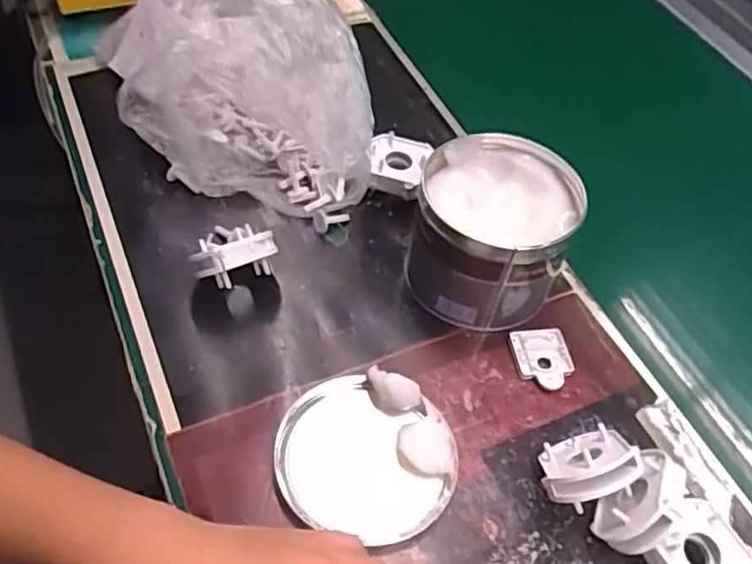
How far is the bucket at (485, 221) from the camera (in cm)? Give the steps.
Edge pixels: (496, 132), (496, 332)
Actual size: about 16.7 cm
Size in the image = 332 - 132 = 200 px
Focal length: about 660 px
Distance from the camera = focal length * actual size / size in the image = 660 * 16.7 / 200 = 55.1 cm
